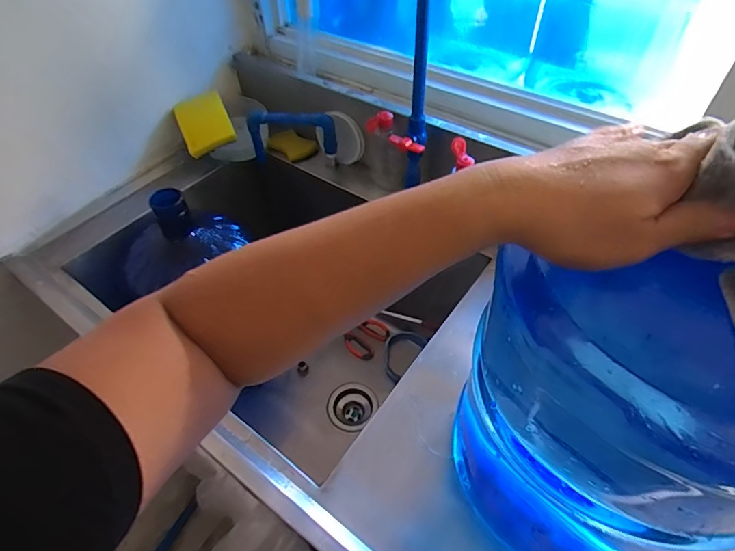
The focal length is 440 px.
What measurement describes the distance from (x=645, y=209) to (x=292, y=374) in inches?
37.65

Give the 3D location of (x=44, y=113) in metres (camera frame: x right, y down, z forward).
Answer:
(-0.458, -0.230, 0.629)

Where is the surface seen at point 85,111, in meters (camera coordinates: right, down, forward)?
(-0.461, -0.267, 0.724)

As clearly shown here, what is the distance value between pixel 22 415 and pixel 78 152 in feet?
2.459

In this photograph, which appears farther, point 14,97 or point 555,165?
point 14,97

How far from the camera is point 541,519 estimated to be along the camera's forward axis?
441 millimetres

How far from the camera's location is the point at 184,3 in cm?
83.6

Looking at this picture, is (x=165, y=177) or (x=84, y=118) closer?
(x=84, y=118)

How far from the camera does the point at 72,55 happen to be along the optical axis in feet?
1.875

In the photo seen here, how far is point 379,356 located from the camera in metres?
1.087

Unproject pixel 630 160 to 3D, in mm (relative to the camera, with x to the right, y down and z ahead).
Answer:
(131, -57, 220)

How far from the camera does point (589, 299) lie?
28.2cm

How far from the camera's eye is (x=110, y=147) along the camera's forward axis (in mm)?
873

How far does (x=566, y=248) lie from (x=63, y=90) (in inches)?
27.72

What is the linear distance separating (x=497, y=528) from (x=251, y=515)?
539 millimetres

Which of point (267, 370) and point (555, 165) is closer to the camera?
point (555, 165)

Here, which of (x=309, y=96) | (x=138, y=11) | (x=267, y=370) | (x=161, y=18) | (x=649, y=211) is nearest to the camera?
(x=649, y=211)

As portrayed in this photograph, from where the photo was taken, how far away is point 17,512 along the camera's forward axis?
0.195 metres

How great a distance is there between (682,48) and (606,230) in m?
0.738

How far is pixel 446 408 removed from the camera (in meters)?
0.592

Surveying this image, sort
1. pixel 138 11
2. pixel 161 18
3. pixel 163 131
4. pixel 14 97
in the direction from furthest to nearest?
pixel 163 131 → pixel 161 18 → pixel 138 11 → pixel 14 97

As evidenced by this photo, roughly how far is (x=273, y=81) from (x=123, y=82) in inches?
14.19

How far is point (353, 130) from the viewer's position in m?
0.880
